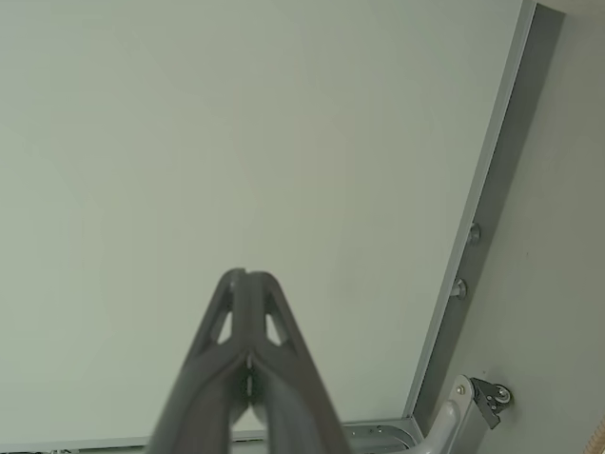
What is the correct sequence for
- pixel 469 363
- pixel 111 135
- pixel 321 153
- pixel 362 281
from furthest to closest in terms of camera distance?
pixel 469 363
pixel 362 281
pixel 321 153
pixel 111 135

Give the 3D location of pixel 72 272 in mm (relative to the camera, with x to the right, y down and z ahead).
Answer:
(-345, 69, 658)

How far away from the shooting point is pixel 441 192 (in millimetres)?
739

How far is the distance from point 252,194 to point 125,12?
0.29m

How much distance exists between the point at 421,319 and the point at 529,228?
23.1 cm

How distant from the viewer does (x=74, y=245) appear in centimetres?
64.0

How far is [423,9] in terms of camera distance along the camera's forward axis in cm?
60.9

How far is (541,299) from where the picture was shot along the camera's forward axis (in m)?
0.71

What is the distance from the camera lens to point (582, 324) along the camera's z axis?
2.111 ft

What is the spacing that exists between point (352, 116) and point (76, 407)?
685mm

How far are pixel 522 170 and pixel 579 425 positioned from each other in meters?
0.36

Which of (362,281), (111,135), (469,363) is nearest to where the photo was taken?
(111,135)

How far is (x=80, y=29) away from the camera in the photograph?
52.6cm

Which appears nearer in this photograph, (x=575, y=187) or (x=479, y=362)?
(x=575, y=187)

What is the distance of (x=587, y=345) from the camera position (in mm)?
638

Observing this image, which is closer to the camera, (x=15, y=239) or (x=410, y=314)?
(x=15, y=239)

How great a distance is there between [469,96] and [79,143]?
529 mm

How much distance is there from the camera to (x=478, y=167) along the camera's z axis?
2.396 ft

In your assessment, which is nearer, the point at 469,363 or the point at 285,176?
the point at 285,176

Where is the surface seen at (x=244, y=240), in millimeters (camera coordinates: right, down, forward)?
(-88, 21, 704)

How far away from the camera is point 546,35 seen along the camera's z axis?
701 mm

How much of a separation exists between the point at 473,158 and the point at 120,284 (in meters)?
0.56

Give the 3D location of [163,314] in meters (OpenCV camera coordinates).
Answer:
(-0.226, 0.143, 0.731)
